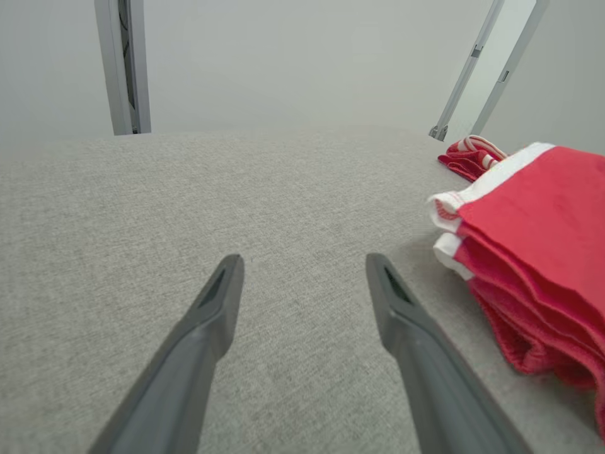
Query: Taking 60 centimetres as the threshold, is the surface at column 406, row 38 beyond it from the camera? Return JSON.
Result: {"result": true}
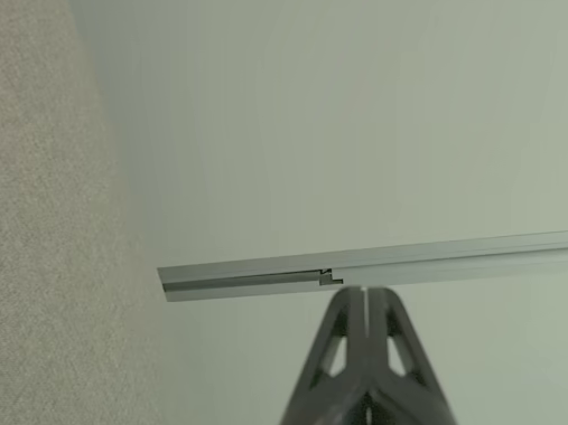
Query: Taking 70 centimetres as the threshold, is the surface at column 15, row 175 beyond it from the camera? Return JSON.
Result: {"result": false}
